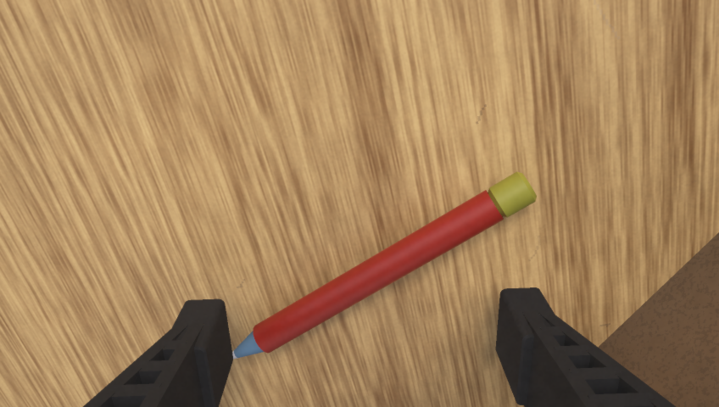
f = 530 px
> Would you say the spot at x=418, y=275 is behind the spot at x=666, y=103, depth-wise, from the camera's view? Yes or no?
Yes
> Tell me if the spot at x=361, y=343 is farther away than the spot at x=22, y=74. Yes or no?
Yes
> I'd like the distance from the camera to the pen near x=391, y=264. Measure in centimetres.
14.2
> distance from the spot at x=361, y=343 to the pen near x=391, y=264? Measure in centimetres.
3.5
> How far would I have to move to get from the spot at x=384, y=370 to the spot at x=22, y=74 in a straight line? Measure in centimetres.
12.9
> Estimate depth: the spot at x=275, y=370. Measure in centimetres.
16.8
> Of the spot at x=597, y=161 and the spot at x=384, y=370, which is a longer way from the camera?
spot at x=384, y=370
